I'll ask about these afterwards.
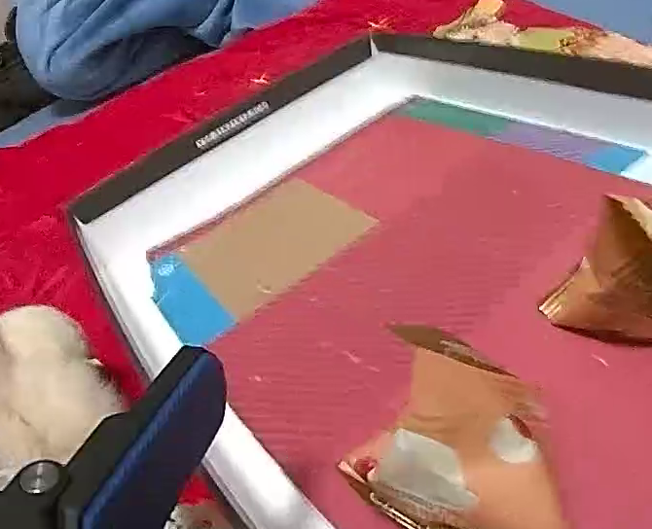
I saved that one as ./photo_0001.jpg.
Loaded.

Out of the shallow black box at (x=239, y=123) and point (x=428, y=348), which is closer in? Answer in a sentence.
That would be point (x=428, y=348).
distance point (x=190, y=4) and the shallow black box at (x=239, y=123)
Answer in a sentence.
It's about 43.9 centimeters.
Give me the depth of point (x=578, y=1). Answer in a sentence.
Point (x=578, y=1) sits about 42.8 centimeters away.
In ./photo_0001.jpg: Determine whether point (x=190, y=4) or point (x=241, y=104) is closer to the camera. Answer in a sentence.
I'd say point (x=241, y=104).
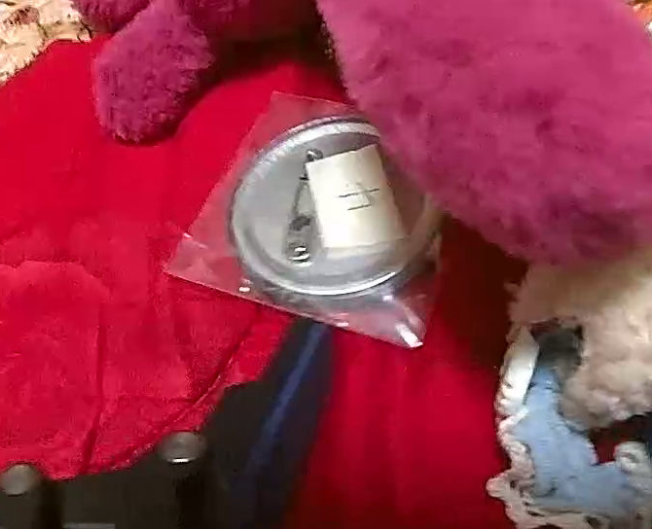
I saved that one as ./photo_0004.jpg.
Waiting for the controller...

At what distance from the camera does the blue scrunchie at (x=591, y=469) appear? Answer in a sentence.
The blue scrunchie at (x=591, y=469) sits about 8.6 centimeters away.
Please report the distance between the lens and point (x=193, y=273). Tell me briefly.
Around 14.0 centimeters.
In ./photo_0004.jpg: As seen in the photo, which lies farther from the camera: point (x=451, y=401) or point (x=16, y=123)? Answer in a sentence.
The farther one is point (x=16, y=123).
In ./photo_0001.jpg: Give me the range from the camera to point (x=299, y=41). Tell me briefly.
Approximately 54.2 centimeters.
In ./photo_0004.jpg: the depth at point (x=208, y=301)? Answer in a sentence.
Point (x=208, y=301) sits about 13.4 centimeters away.
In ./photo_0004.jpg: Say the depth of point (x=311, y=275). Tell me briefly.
12.8 centimeters from the camera.
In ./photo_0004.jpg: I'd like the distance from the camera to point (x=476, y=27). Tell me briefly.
About 6.5 centimeters from the camera.
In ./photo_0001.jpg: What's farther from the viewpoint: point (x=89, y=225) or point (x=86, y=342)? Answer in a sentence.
Point (x=89, y=225), it's more distant.
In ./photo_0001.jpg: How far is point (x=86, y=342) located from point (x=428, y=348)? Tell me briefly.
Estimated: 13.4 centimeters.
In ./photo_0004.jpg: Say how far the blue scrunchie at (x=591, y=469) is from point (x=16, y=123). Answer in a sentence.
That's roughly 22.3 centimeters.
